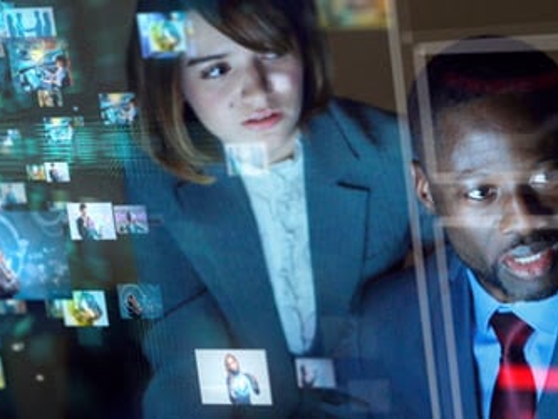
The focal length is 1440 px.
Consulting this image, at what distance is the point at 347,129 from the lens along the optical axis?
1.10 metres

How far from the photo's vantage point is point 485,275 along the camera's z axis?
1.08m

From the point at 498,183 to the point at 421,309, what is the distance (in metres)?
0.12

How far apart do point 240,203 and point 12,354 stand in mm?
272

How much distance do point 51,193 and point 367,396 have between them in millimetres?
317

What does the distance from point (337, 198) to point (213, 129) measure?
11 centimetres

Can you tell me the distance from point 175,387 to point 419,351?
0.73 feet

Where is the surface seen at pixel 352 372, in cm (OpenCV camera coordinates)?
(6, 13, 115)

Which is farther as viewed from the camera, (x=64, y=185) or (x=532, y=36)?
(x=64, y=185)

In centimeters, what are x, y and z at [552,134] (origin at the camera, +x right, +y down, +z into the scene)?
(20, -5, 102)

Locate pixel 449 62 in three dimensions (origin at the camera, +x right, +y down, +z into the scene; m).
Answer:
(0.12, -0.11, 1.05)

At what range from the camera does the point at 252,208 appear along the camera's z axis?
1151 millimetres

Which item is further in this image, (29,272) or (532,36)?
(29,272)

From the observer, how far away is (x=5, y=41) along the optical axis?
1.20 metres

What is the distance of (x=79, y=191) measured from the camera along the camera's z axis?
120 centimetres

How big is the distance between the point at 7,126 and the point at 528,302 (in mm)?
465

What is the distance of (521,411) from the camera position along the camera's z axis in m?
1.09

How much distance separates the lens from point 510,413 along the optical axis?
3.60ft

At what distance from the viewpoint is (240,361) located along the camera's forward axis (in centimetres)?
118

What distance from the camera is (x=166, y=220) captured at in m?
1.18
